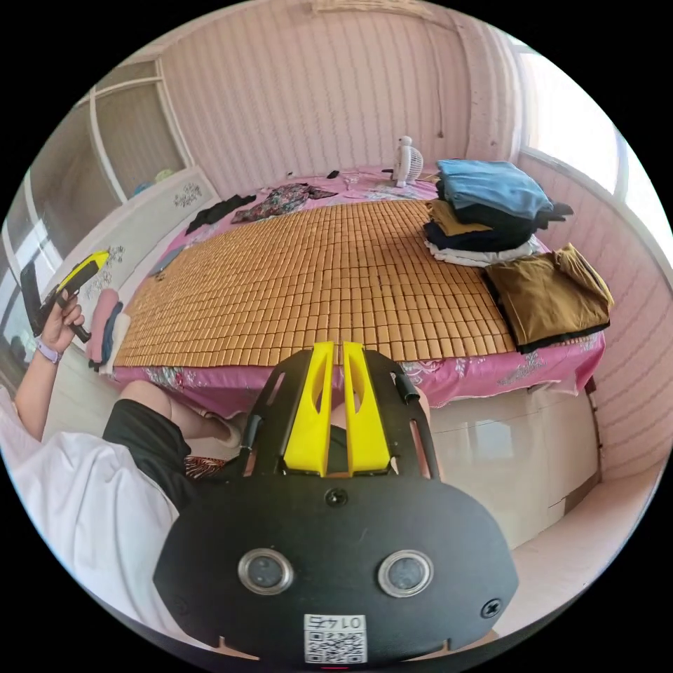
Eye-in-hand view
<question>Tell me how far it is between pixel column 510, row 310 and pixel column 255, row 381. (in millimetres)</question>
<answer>about 725 millimeters</answer>
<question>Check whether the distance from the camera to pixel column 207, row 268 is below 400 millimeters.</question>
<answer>no</answer>
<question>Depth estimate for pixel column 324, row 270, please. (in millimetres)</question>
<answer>about 643 millimeters</answer>
